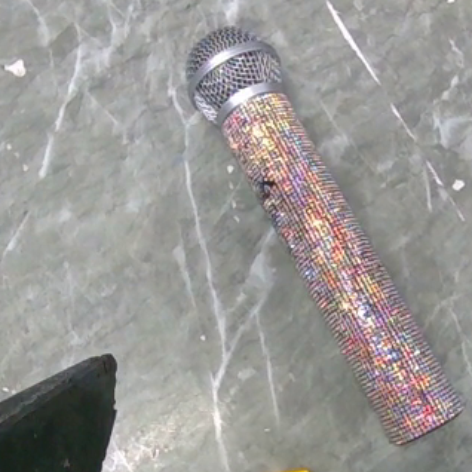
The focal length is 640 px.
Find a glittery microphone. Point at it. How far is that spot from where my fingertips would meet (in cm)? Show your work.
Where the fingertips would meet: pixel (300, 374), depth: about 14.9 cm
Glittery microphone: pixel (233, 61), depth: about 31.6 cm
Ahead = object depth - fingertip depth = 31.6 - 14.9 = 16.7 cm
Right of the fingertips: about -4.0 cm
Down from the fingertips: about -13.5 cm
Distance = sqrt(ahead^2 + right^2 + down^2) = sqrt(16.7^2 + (-4.0)^2 + (-13.5)^2) = 21.8 cm
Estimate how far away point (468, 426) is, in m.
0.332
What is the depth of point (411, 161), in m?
0.364
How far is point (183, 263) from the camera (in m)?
0.342
